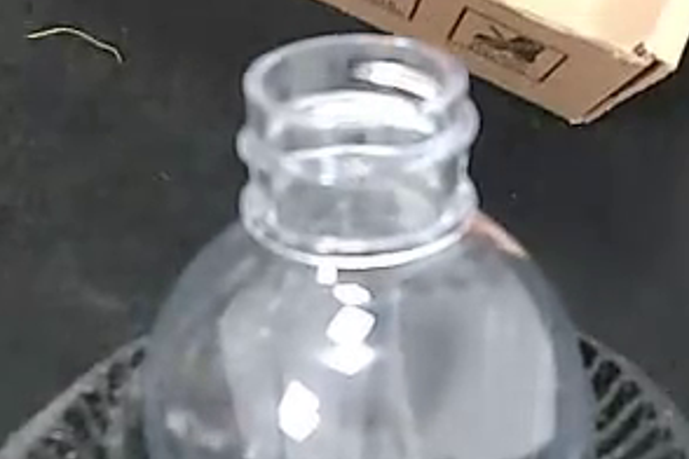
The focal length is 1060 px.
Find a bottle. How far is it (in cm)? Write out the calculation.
Location: (369, 415)
Opposite edges: (148, 419), (587, 419)
Apparent span = 587 - 148 = 439 px
Real span ≈ 5.3 cm
Distance from the camera = focal length * real span / apparent span = 1060 * 5.3 / 439 = 12.8 cm
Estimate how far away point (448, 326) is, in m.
0.122
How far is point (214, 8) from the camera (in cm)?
25.1
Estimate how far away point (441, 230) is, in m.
0.124
